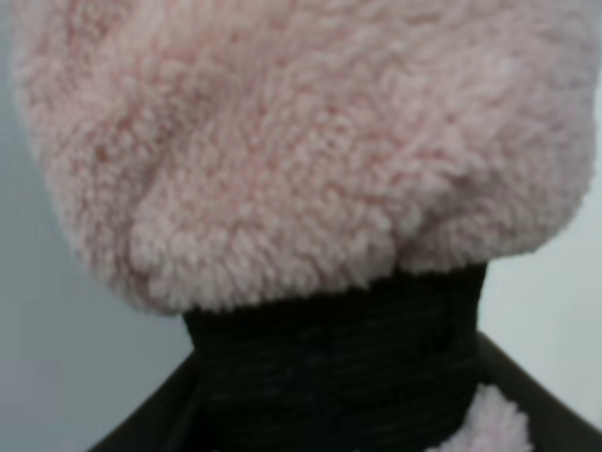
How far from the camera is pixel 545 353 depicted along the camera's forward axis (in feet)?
1.137

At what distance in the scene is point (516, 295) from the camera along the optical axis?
0.365 m

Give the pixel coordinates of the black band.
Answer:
[339, 363]

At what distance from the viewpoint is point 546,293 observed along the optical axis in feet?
1.167

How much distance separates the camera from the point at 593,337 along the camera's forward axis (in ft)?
1.098

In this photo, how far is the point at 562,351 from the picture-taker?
342 mm

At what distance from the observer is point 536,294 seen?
0.359 meters

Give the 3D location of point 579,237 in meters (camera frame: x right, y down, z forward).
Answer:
(0.172, 0.009, 0.354)

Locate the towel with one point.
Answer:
[301,141]

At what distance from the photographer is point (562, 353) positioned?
0.342 metres

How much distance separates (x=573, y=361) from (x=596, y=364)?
0.012 m

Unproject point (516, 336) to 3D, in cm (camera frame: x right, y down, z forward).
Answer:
(13.5, 7.1, 35.8)

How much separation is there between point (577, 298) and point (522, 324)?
0.116 ft

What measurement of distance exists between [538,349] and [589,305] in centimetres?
3.9

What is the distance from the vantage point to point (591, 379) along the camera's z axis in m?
0.329

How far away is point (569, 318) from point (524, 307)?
0.026 metres
